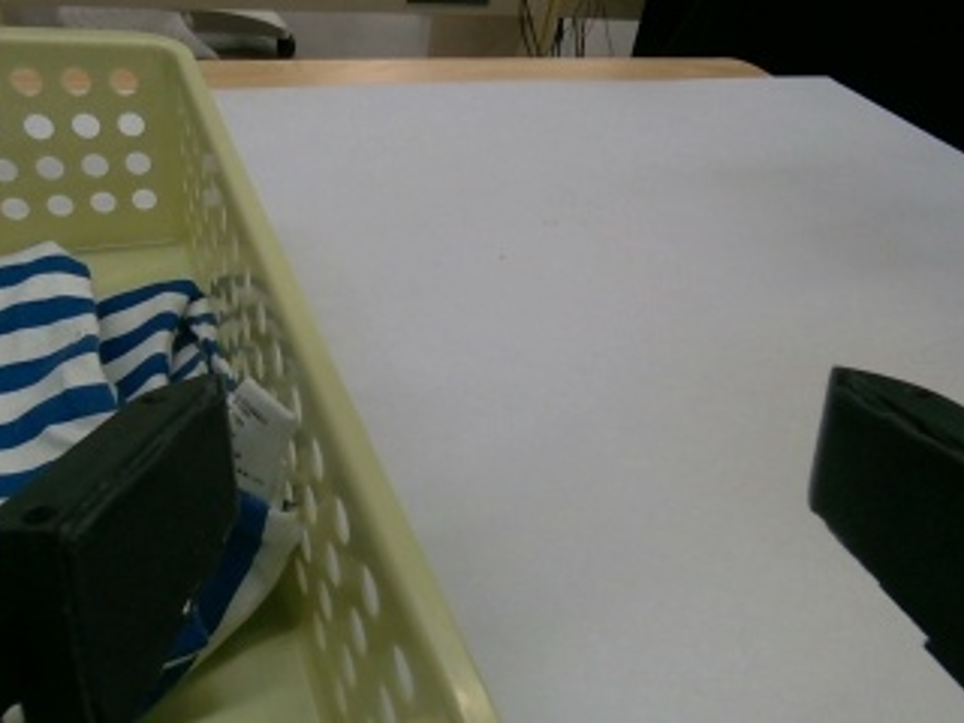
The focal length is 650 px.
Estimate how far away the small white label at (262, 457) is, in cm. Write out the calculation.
Physical span ≈ 2.3 cm
Edge pixels: (262, 390), (262, 498)
Span in the image = 498 - 390 = 108 px
Distance from the camera = focal length · physical span / span in the image = 650 · 2.3 / 108 = 13.8 cm
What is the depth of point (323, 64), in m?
0.495
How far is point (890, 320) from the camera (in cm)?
33.3
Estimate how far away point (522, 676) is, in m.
0.173
